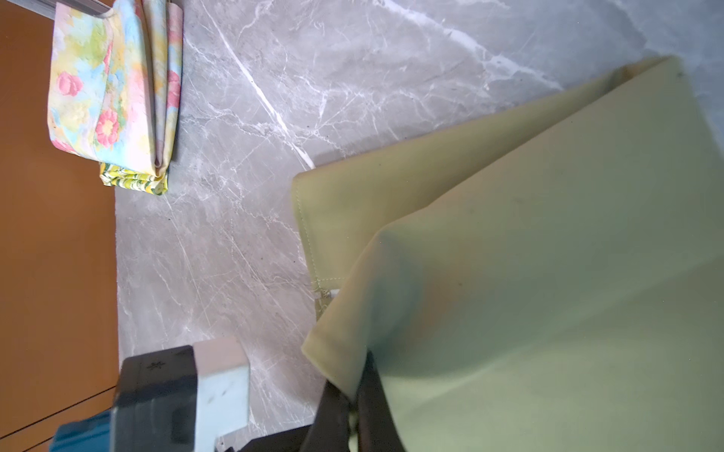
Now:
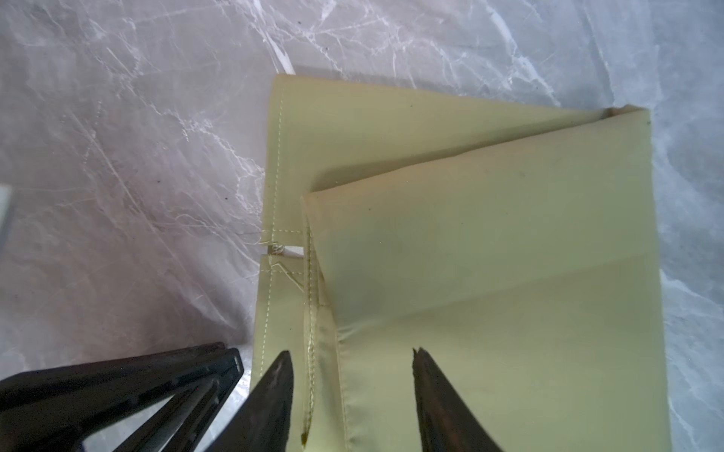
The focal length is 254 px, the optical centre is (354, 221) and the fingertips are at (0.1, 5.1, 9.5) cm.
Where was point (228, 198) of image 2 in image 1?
[295, 261]
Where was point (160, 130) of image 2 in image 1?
[257, 227]
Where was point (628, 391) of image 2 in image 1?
out of view
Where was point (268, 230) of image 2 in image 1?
[315, 281]
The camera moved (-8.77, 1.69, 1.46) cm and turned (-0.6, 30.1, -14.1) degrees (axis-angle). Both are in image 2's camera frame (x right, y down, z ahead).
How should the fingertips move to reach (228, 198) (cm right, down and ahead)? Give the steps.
Same point in image 1: (295, 261)
Lens distortion: small
With the camera's turn undone = (295, 261) rotated by (0.6, -30.1, 14.1) degrees = (105, 230)
Parallax in x = 105 - 228 = -123 px
Pixels from centre = 105 - 354 = -249 px
Depth = (focal length · move right - pixels from centre · move ahead) / parallax = (254 · (-8.77) - (-249) · 1.46) / (-123) = (-2227.58 - (-363.54)) / (-123) = -1864.04 / (-123) = 15.2 cm
Right of the camera = (x - centre x) · depth / focal length = (228 - 354) · 15.2 / 254 = -7.5 cm
Down from the camera = (y - centre y) · depth / focal length = (198 - 221) · 15.2 / 254 = -1.4 cm
Offset = (right, down, depth) - fingertips = (-7.5, -1.4, 15.2) - (0.1, 5.1, 9.5) = (-7.6, -6.5, 5.7) cm
Between the fingers? no
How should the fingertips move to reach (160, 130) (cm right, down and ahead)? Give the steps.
Same point in image 1: (257, 227)
Lens distortion: small
With the camera's turn undone = (257, 227) rotated by (0.6, -30.1, 14.1) degrees = (45, 169)
Parallax in x = 45 - 160 = -115 px
Pixels from centre = 45 - 354 = -309 px
Depth = (focal length · move right - pixels from centre · move ahead) / parallax = (254 · (-8.77) - (-309) · 1.46) / (-115) = (-2227.58 - (-451.14)) / (-115) = -1776.44 / (-115) = 15.4 cm
Right of the camera ≈ -11.7 cm
Down from the camera ≈ -5.1 cm
Offset = (right, down, depth) - fingertips = (-11.7, -5.1, 15.4) - (0.1, 5.1, 9.5) = (-11.8, -10.2, 5.9) cm
Between the fingers? no
